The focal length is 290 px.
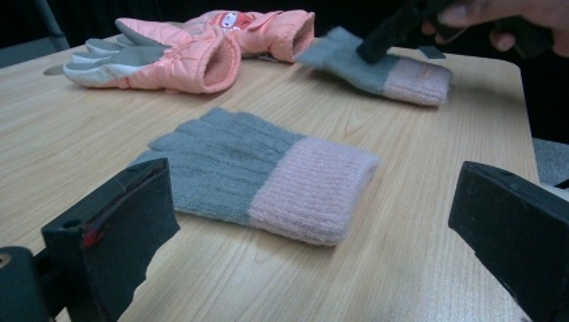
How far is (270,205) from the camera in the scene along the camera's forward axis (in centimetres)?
15.6

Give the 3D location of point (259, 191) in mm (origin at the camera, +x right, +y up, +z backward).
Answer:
(-14, -17, -167)

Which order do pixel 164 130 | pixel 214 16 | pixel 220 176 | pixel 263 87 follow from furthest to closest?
pixel 214 16
pixel 263 87
pixel 164 130
pixel 220 176

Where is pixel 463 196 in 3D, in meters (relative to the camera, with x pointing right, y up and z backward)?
(0.054, -0.011, -0.088)

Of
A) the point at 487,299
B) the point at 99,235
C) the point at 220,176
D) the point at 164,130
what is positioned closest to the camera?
the point at 99,235

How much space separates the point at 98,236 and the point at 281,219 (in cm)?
9.8

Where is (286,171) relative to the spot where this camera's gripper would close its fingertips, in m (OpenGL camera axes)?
(-0.008, 0.002, -0.062)

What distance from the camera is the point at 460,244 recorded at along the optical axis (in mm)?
149

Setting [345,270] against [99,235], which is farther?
[345,270]

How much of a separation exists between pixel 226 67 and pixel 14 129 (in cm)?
20.2

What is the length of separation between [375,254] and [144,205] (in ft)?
0.373

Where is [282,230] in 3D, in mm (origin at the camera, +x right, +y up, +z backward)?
(-1, -36, -151)

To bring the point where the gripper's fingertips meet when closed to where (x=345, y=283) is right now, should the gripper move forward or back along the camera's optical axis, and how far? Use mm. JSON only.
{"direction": "forward", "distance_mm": 22}

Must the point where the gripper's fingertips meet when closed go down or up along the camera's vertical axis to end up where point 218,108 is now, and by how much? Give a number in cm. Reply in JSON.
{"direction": "up", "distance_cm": 5.5}

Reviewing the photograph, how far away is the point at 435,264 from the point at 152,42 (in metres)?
0.341

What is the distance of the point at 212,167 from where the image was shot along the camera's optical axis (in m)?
0.190

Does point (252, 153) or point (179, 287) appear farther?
point (252, 153)

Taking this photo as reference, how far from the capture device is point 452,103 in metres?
0.270

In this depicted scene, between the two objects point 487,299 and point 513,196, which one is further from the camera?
point 487,299

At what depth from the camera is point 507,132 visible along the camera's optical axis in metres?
0.229

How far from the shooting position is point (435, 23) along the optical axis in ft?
0.805

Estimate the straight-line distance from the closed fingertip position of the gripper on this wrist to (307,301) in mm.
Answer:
57

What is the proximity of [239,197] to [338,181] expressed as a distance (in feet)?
0.187

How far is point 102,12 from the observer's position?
129.6 cm

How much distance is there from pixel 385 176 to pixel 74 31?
167.3 cm

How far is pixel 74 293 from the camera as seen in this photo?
0.061 metres

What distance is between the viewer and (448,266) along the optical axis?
0.459 feet
